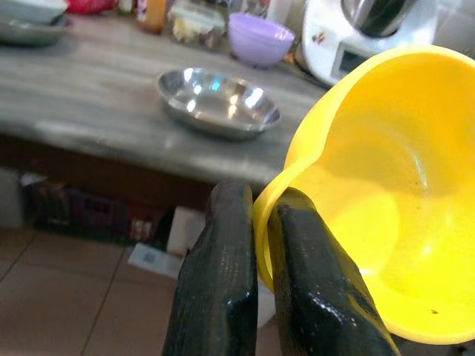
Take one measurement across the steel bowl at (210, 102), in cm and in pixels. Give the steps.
Physical size ≈ 15.2 cm
Edge pixels: (157, 88), (278, 120)
Size in the image = √((278 − 157)² + (120 − 88)²) = 125 px
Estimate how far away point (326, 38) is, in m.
0.664
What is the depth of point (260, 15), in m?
0.801
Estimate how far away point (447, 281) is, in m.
0.132
